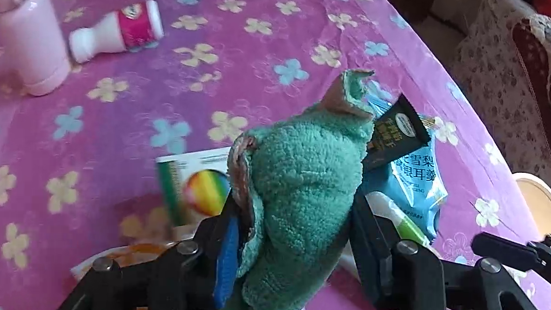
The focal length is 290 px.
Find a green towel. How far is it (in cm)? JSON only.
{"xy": [294, 171], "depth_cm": 9.8}
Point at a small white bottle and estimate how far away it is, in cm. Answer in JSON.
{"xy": [136, 25], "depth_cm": 26.6}
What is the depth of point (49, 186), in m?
0.176
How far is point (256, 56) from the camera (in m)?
0.320
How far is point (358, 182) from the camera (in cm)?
10.8
